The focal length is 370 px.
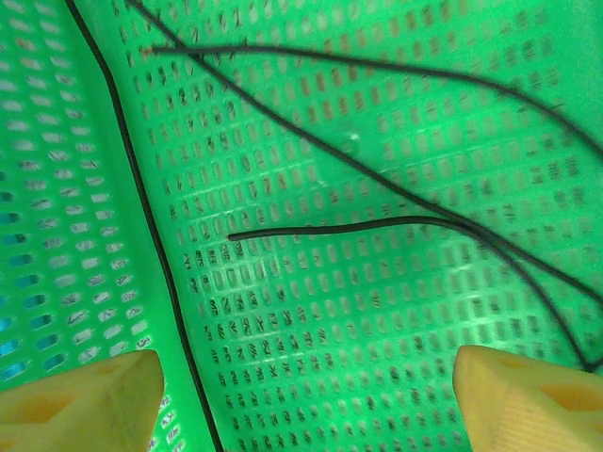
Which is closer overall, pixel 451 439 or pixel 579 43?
pixel 579 43

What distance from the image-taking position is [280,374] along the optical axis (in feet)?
0.560

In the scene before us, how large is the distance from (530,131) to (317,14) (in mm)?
97

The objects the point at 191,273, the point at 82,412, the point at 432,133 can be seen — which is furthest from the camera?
the point at 191,273

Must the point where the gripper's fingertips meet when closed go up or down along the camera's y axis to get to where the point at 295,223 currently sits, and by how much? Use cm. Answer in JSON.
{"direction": "up", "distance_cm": 3.7}

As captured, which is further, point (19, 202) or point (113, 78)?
point (113, 78)

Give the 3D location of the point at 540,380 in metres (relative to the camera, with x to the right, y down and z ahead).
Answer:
(0.047, 0.031, 0.072)

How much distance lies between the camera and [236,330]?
17.1 centimetres

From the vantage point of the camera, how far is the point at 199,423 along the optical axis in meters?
0.172

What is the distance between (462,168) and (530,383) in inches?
3.76

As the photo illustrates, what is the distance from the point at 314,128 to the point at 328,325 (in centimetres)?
8.6

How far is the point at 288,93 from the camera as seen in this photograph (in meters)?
0.154

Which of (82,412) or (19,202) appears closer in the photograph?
(82,412)

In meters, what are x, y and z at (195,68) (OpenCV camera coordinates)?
(-0.047, -0.068, 0.158)

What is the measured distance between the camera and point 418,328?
0.521 feet

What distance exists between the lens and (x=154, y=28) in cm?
15.9

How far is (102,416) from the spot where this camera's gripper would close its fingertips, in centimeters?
4.6

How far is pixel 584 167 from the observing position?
5.47 inches

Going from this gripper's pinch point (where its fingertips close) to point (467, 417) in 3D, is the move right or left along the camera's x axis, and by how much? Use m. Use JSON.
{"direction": "right", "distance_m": 0.039}

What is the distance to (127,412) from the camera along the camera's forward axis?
7.7cm

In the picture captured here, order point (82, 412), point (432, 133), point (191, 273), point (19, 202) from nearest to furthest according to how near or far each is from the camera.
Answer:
point (82, 412), point (19, 202), point (432, 133), point (191, 273)

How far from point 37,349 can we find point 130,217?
0.206 feet

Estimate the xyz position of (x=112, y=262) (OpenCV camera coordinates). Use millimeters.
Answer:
(-80, 15, 152)

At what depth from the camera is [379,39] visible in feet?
0.480

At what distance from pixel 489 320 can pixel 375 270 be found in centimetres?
5.2

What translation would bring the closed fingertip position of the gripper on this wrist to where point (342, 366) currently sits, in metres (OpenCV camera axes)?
(0.016, 0.028, 0.073)

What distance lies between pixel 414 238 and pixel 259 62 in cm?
9.8
